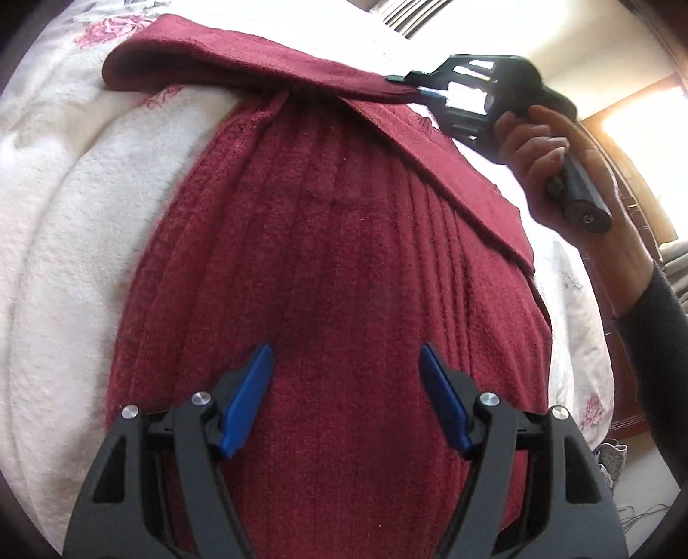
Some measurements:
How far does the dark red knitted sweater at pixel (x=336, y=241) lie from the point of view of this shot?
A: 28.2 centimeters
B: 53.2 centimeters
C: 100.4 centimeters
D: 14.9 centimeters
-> D
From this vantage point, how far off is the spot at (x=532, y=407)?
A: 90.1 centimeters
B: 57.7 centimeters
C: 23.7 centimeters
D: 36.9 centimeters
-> C
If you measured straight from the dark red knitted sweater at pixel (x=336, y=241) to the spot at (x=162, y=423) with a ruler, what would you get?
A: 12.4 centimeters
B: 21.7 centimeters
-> A
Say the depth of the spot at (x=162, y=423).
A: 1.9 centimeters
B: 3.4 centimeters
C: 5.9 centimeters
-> C
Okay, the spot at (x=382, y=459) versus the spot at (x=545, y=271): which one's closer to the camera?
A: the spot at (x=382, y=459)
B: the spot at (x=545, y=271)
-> A
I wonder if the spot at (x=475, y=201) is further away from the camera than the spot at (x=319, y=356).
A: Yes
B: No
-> A
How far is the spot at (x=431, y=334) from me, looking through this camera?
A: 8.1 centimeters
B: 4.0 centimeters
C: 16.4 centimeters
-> C
